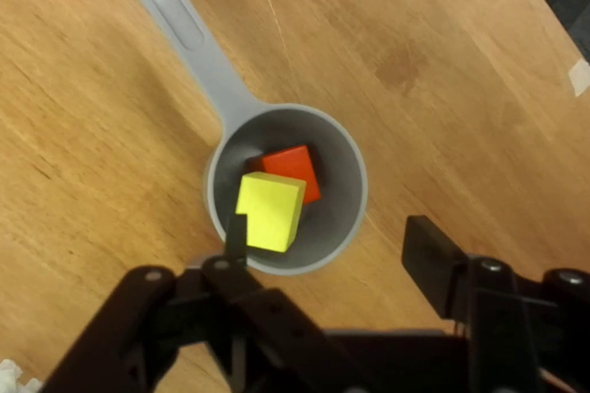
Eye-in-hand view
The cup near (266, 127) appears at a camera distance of 9 in.
